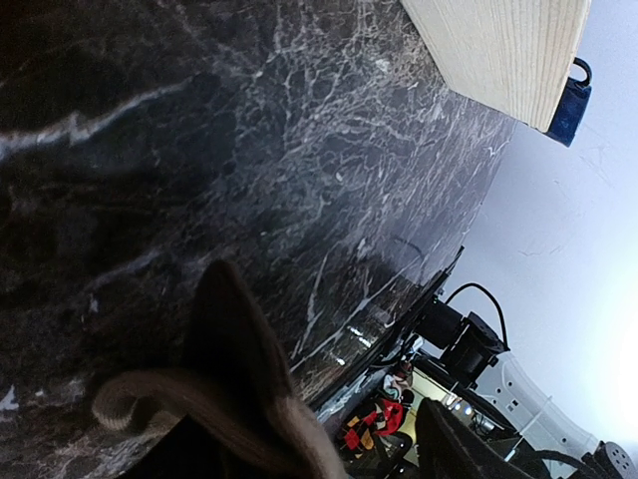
Pick the farther one: the point at column 390, row 284 or the point at column 159, row 224.
[1] the point at column 159, row 224
[2] the point at column 390, row 284
[2]
the depth at the tan-brown sock at pixel column 189, row 394?
[1] 156mm
[2] 75mm
[2]
i need the depth for the point at column 472, row 190
[1] 368mm
[2] 79mm
[3] 170mm
[1]
Taking 140mm as the threshold, is the point at column 188, row 146 beyond it from the camera?
[1] Yes
[2] No
[2]
Of the point at column 325, row 213 and the point at column 502, row 58, which has the smaller depth?
[1] the point at column 502, row 58
[2] the point at column 325, row 213
[1]
